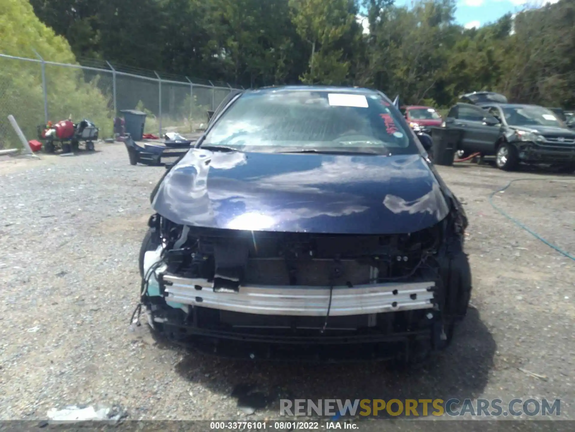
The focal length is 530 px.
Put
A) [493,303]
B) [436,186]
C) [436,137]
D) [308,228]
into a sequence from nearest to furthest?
[308,228] < [436,186] < [493,303] < [436,137]

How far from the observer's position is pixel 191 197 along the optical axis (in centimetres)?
305

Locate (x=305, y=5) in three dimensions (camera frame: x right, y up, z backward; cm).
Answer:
(138, 1604, -4016)

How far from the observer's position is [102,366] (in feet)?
10.5

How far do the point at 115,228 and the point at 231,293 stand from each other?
12.5 feet

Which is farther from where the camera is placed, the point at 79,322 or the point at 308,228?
the point at 79,322

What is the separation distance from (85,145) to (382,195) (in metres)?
12.5

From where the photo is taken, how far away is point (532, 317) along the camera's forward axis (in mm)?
4059

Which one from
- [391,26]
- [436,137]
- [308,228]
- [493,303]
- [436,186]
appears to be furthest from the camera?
[391,26]

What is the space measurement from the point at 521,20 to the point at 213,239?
34930 millimetres

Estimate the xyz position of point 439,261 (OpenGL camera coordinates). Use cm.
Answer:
(86, -26, -297)

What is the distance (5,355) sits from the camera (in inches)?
130

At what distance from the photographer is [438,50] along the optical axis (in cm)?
4609

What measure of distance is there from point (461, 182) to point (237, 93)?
7220 mm

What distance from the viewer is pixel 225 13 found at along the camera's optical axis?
3931 centimetres

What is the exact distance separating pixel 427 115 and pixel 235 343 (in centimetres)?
1920

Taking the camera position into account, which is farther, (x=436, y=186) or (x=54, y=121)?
(x=54, y=121)

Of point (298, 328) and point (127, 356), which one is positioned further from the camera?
point (127, 356)

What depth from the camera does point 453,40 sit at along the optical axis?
50344 millimetres

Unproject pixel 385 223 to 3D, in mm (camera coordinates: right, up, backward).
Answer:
(515, -40, -2762)

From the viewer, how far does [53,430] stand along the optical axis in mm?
2617

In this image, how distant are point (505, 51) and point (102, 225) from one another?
36.1 m

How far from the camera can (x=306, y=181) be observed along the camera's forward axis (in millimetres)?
3209
